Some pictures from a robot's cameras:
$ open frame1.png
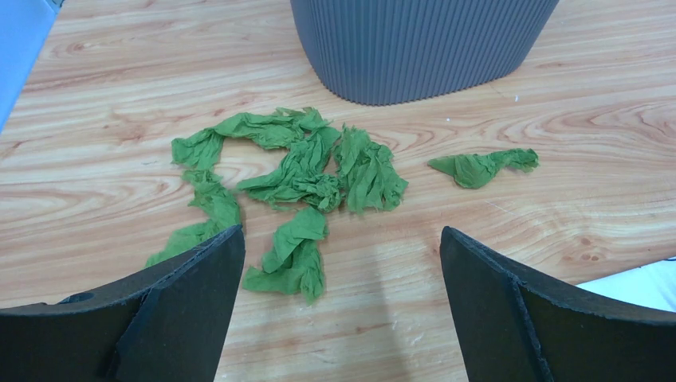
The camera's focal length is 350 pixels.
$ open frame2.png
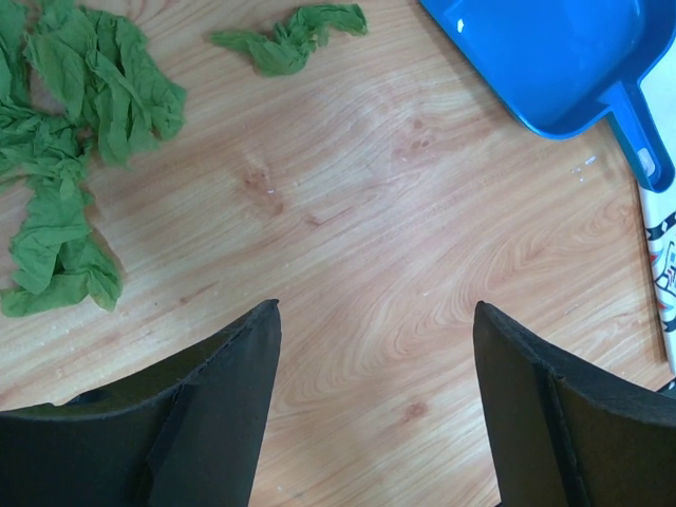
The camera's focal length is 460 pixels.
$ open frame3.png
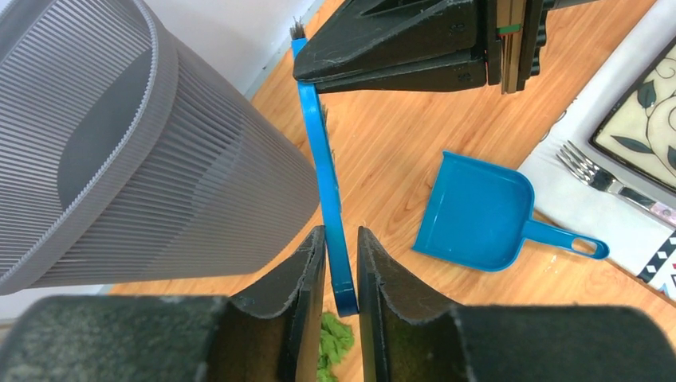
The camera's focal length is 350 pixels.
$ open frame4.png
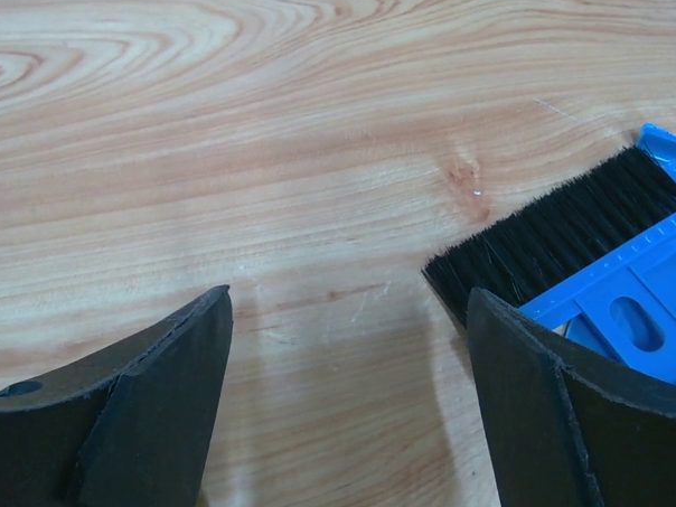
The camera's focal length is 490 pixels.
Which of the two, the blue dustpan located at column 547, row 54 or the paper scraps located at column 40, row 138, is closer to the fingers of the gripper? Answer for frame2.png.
the paper scraps
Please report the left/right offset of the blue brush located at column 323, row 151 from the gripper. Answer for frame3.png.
0.8 cm left
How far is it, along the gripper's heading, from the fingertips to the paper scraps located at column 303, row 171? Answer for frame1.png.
8.2 cm
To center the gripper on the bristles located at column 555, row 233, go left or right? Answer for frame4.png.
right
